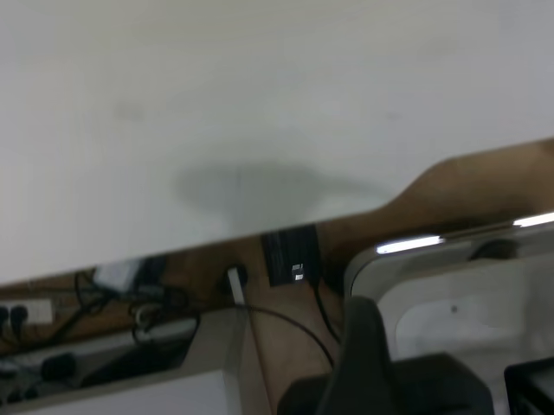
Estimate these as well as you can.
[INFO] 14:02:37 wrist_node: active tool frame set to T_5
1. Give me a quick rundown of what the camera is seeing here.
A big white surface fills the upper part of the view, with a brownish floor or backing showing below it. There are loose cables and a power strip at the lower left, a small black box near the middle, and a pale grey rounded item with bright reflections at the lower right. Dark gripper-like parts poke in from the bottom, and the image is a bit blurry.
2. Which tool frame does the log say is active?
The active tool frame is T_5.
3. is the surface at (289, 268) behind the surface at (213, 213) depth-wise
Yep
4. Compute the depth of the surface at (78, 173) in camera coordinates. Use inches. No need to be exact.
The estimated depth of the surface at (78, 173) from the camera is 14 inches.
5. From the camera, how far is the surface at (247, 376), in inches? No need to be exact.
The distance from the camera to the surface at (247, 376) is 32 inches.
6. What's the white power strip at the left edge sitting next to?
A tangle of dark cables
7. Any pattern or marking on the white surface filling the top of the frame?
It's mostly plain white with a soft grey smudge or shadow near its lower edge.
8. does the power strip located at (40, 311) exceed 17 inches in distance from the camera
Yep
